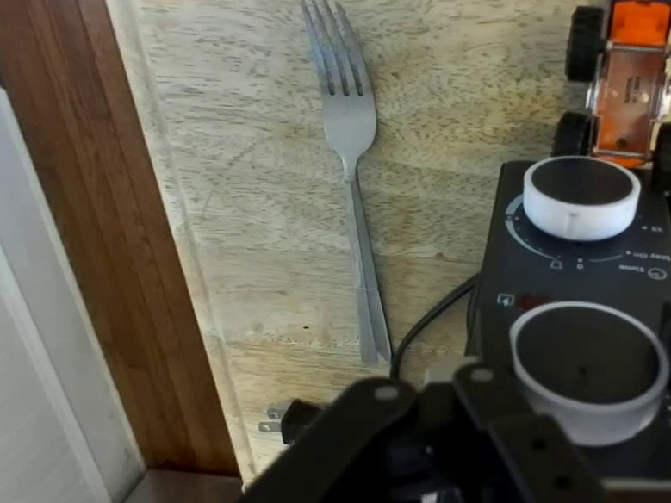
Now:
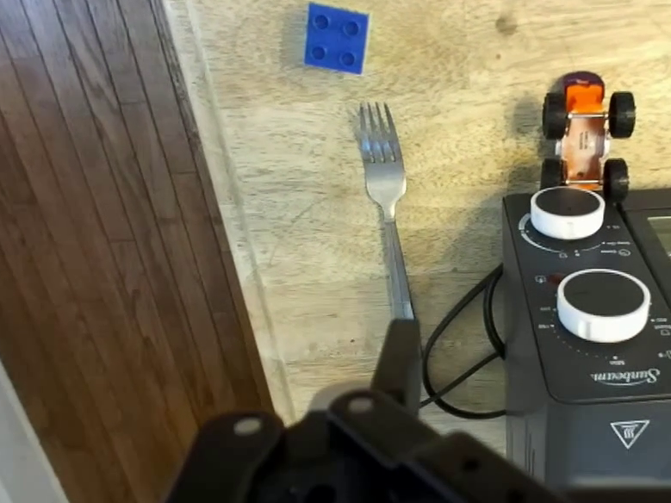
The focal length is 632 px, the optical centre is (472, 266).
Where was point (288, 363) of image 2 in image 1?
[228, 342]
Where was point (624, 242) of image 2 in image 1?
[662, 256]
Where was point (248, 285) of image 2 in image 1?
[180, 239]
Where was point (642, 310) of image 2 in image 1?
[650, 396]
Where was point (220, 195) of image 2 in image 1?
[143, 117]
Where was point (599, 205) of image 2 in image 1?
[630, 192]
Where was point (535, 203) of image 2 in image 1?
[530, 178]
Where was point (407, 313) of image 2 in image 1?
[374, 304]
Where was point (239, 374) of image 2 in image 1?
hidden
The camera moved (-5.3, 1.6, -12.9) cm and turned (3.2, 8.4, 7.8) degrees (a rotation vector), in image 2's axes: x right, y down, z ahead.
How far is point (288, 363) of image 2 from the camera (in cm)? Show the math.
In image 1: (228, 342)
Lens distortion: small
Without the rotation = (228, 342) rotated by (-3.2, -8.4, -7.8) degrees = (128, 427)
Shift in x = 128 - 288 = -160 px
Pixels from centre = 128 - 472 = -344 px
Depth = (focal length * move right - pixels from centre * move ahead) / shift = (632 * (-5.3) - (-344) * (-12.9)) / (-160) = (-3349.6 - 4437.6) / (-160) = -7787.2 / (-160) = 48.7 cm
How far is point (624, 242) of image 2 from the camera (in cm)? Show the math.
In image 1: (662, 256)
Lens distortion: small
Without the rotation = (662, 256) rotated by (-3.2, -8.4, -7.8) degrees = (564, 272)
Shift in x = 564 - 624 = -60 px
Pixels from centre = 564 - 472 = 92 px
Depth = (focal length * move right - pixels from centre * move ahead) / shift = (632 * (-5.3) - 92 * (-12.9)) / (-60) = (-3349.6 - (-1186.8)) / (-60) = -2162.8 / (-60) = 36.0 cm
